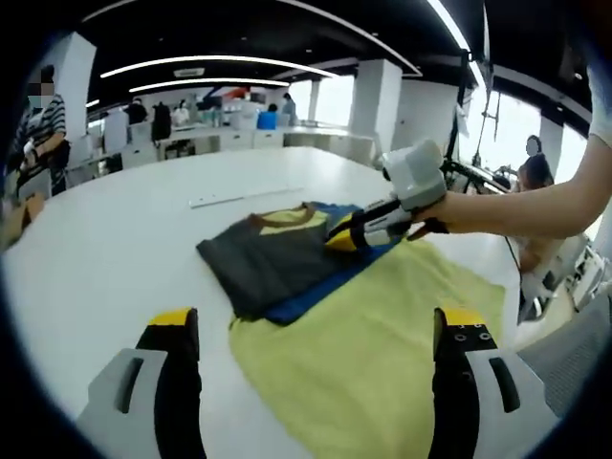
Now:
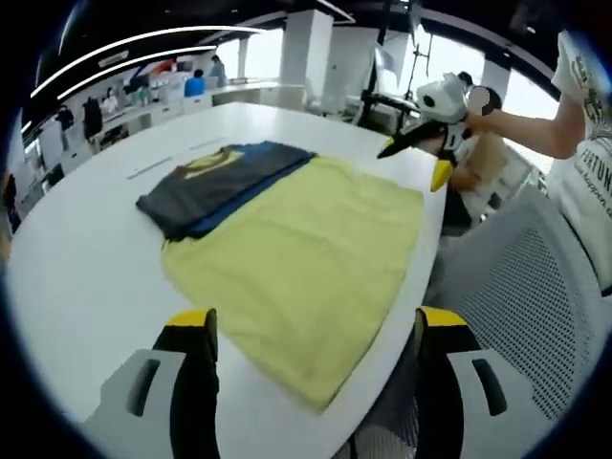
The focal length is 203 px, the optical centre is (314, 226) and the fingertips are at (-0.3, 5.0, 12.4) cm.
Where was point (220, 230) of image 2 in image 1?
[308, 320]
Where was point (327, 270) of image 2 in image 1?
[422, 383]
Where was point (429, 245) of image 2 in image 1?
[507, 351]
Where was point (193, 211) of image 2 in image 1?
[274, 287]
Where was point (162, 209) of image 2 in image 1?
[232, 271]
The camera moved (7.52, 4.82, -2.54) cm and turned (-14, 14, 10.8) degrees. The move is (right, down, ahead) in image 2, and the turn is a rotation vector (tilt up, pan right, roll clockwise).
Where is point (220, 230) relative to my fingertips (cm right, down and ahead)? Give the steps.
In image 1: (308, 320)
Lens distortion: too large to triangulate
Estimated depth ≈ 23.4 cm
Right of the camera ≈ -11.7 cm
Down from the camera ≈ 0.5 cm
From the fingertips = (right, down, depth) - fingertips = (-11.7, 0.5, 23.4) - (-0.3, 5.0, 12.4) = (-11.4, -4.5, 11.0) cm
Between the fingers? no
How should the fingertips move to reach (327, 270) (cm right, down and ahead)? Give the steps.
In image 1: (422, 383)
Lens distortion: too large to triangulate
Estimated depth ≈ 21.1 cm
Right of the camera = (x - centre x) · depth / focal length = (327 - 314) · 21.1 / 203 = 1.4 cm
Down from the camera = (y - centre y) · depth / focal length = (270 - 226) · 21.1 / 203 = 4.6 cm
From the fingertips = (right, down, depth) - fingertips = (1.4, 4.6, 21.1) - (-0.3, 5.0, 12.4) = (1.7, -0.4, 8.7) cm
Between the fingers? no
